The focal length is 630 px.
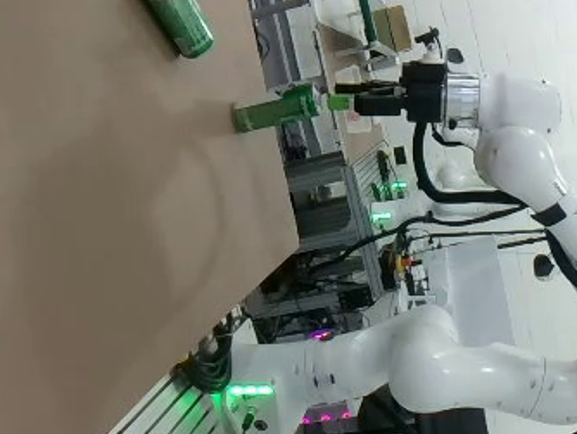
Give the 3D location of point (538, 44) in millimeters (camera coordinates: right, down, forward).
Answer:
(1756, -1293, 4176)

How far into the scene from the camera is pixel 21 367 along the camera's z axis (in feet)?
1.460

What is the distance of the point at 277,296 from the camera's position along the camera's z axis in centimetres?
326.1

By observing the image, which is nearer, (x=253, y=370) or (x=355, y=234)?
(x=253, y=370)

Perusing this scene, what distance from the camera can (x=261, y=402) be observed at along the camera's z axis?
3.330 ft

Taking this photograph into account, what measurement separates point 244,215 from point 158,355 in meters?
0.348

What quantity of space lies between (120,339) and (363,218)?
225.5 centimetres

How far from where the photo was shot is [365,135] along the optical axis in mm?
2981

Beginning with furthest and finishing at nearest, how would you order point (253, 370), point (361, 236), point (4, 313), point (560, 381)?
point (361, 236)
point (253, 370)
point (560, 381)
point (4, 313)

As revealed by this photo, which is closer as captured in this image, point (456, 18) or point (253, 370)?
point (253, 370)

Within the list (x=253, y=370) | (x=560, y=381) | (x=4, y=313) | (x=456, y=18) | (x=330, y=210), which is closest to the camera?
(x=4, y=313)

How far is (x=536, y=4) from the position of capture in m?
4.110

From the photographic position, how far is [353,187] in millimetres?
2731

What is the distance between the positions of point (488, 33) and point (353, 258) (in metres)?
2.228

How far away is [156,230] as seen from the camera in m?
0.688

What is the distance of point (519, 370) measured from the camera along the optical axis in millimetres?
904

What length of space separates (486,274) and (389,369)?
2168 millimetres

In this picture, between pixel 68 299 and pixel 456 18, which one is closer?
pixel 68 299

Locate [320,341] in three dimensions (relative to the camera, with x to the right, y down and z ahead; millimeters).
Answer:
(52, 210, 1047)

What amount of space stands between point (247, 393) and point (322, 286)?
2.165m

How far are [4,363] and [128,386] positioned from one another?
0.540ft

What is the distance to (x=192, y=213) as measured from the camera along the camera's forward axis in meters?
0.785

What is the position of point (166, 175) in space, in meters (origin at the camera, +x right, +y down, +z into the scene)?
(-0.145, -0.050, 0.736)
